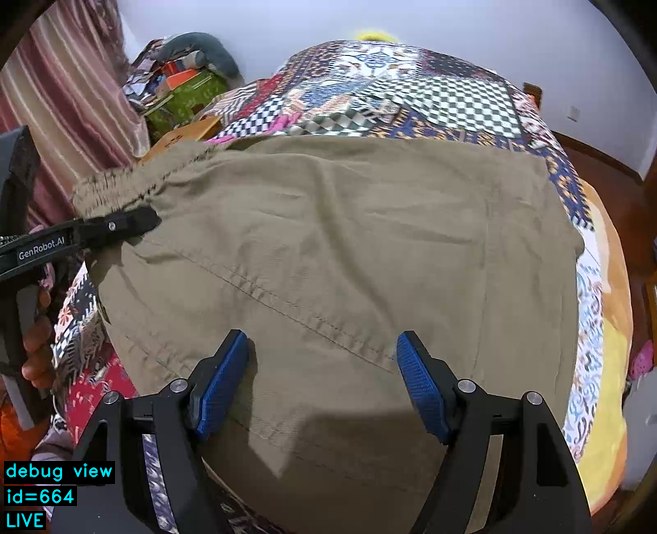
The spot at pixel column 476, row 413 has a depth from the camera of 5.7 cm.
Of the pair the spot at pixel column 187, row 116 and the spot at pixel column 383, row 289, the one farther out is the spot at pixel column 187, row 116.
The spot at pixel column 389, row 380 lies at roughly 11.6 cm from the camera.
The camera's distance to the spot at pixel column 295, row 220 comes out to 16.7 cm.
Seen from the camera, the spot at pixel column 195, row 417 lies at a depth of 6.1 cm.
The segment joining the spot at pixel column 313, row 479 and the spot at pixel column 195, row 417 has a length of 7.1 cm.
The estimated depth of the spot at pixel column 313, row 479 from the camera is 9.1 cm.
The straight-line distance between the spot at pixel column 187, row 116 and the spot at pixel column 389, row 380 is 166.4 cm.
